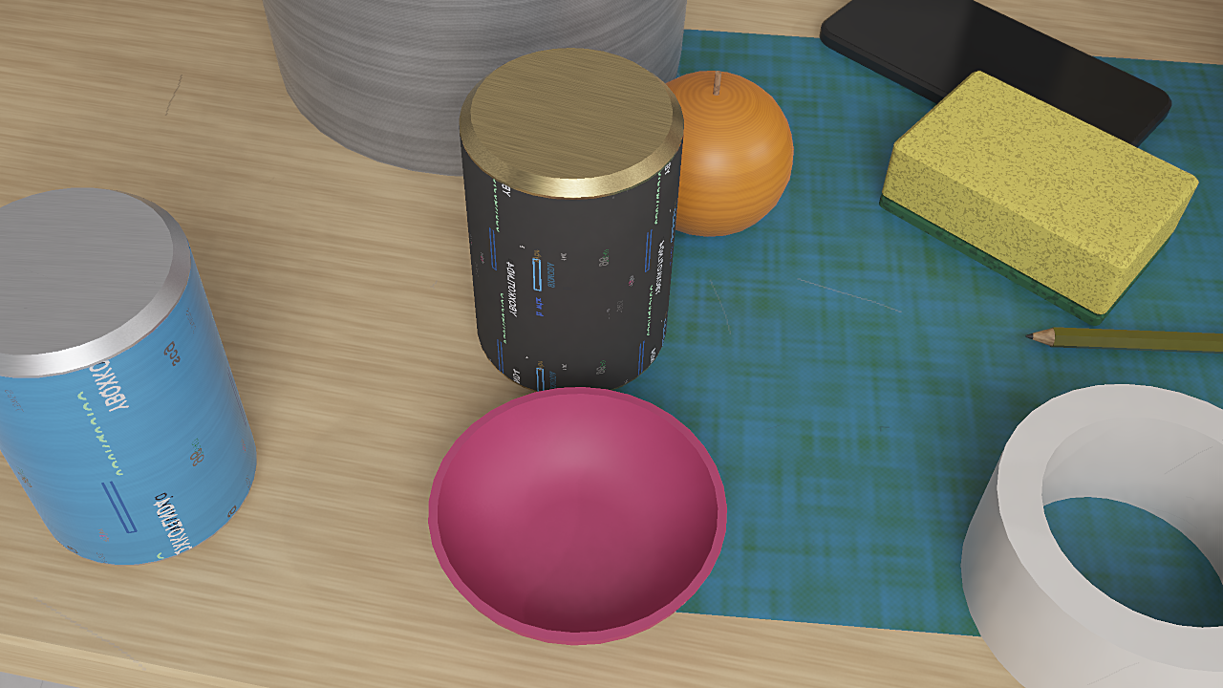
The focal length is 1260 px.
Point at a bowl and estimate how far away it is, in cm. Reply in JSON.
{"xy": [577, 515], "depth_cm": 43.6}
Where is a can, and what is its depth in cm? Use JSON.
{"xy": [116, 378], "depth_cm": 35.3}
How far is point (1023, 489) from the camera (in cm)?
39.5
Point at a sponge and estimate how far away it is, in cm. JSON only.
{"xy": [1036, 195], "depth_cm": 49.8}
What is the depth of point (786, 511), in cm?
44.4
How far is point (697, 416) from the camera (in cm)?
47.0
